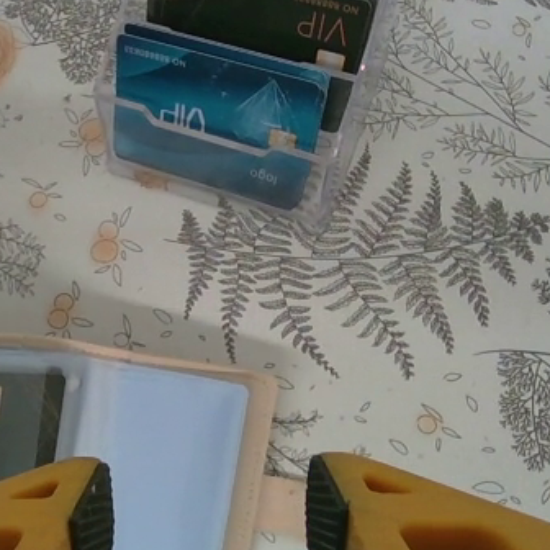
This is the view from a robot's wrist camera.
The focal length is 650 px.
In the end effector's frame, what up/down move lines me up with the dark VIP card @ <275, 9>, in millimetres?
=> up 46 millimetres
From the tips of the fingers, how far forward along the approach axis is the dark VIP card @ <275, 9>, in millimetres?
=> 197 millimetres
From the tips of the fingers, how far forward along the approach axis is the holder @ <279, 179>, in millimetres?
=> 181 millimetres
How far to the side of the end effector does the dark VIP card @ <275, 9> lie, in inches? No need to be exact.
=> right 1 inch
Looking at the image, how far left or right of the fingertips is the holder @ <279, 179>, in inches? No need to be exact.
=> right 1 inch
